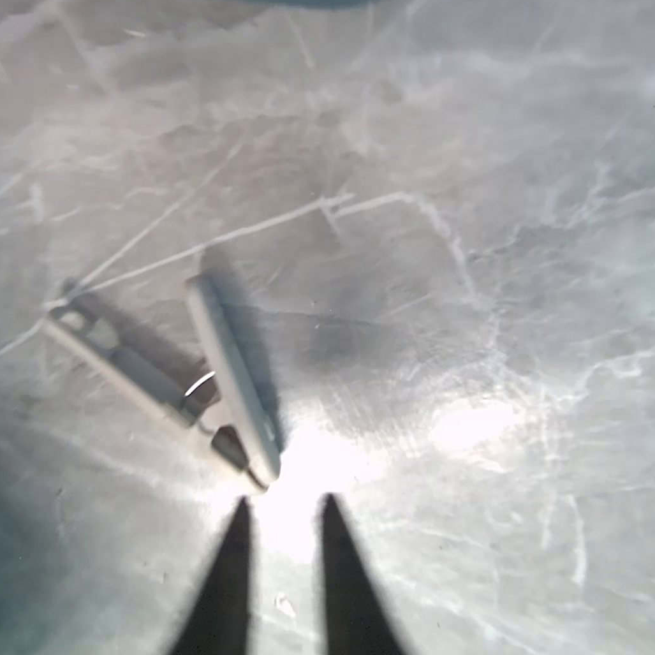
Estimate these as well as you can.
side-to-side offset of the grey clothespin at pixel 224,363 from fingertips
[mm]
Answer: left by 19mm
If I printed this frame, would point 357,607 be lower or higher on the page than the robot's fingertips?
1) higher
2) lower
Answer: 2
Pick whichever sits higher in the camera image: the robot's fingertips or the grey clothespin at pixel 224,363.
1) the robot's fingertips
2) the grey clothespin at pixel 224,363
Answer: 2
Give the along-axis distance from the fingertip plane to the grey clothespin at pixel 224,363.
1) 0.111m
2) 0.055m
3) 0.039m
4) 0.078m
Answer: 3
